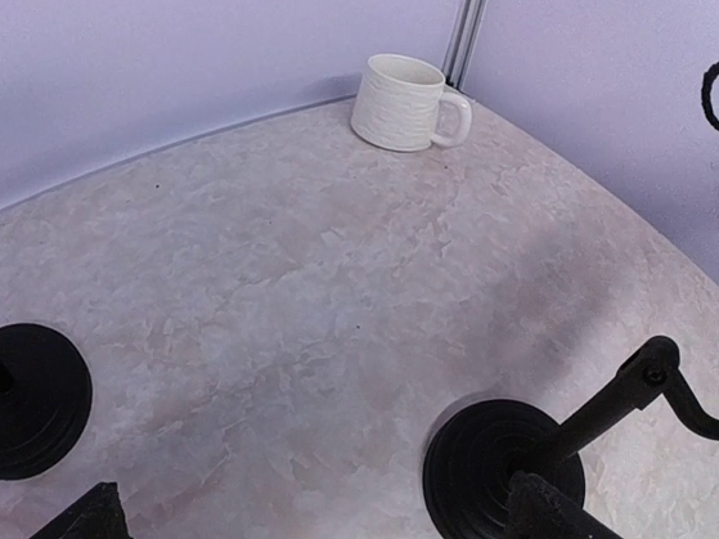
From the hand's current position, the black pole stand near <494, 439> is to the right.
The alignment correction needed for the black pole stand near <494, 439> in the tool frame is 11.5 cm right and 11.4 cm down.
